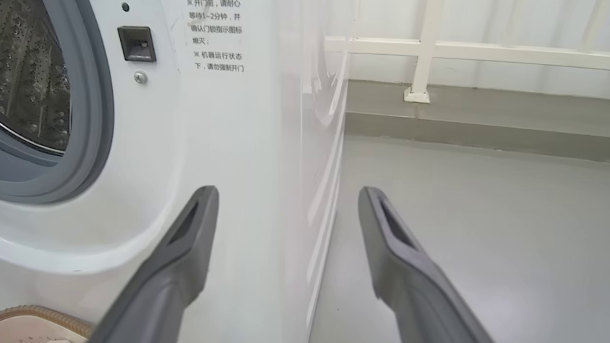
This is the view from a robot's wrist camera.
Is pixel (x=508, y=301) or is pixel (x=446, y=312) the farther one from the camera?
pixel (x=508, y=301)

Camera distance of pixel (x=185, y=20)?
171 mm

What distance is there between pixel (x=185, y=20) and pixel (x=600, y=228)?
873 mm

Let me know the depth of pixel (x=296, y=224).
283 mm

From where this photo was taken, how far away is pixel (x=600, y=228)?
737 mm

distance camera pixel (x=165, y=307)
69 mm

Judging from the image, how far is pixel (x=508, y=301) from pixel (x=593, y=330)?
115 mm

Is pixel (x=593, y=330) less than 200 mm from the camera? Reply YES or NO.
NO

